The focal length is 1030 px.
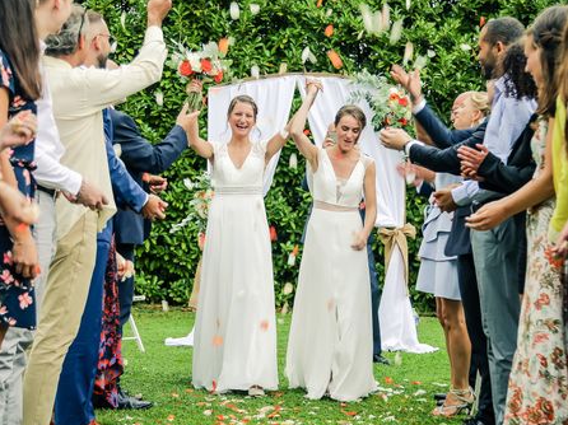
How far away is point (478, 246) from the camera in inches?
226

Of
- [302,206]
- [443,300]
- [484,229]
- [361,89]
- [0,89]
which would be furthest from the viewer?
[302,206]

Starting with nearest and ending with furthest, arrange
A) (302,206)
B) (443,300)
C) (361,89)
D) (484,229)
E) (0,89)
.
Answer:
(0,89)
(484,229)
(443,300)
(361,89)
(302,206)

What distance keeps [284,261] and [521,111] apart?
750cm

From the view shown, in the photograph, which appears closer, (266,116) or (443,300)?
(443,300)

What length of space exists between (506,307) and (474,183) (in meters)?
0.76

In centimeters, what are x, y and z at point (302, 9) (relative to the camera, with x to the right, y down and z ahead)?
(23, -249, 1271)

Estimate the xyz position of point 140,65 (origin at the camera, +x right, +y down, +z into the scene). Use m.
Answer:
(-0.75, -0.78, 5.48)

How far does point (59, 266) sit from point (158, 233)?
770cm

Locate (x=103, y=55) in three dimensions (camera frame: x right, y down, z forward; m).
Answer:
(-1.12, -0.98, 6.47)

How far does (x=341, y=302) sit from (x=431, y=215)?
982mm

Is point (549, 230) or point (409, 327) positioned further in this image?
point (409, 327)

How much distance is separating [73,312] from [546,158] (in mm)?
2484

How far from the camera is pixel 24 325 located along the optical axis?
436 cm

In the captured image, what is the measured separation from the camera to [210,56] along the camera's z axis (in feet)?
29.7

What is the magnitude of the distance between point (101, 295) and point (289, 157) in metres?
6.94

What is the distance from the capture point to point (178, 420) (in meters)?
6.79

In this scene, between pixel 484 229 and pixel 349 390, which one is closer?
pixel 484 229

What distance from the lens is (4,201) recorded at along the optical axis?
3.66 meters

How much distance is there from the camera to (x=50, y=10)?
509 cm

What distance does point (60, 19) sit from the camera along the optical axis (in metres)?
5.13

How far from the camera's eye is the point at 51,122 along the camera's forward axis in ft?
16.0

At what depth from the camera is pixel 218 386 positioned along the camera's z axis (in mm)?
8199
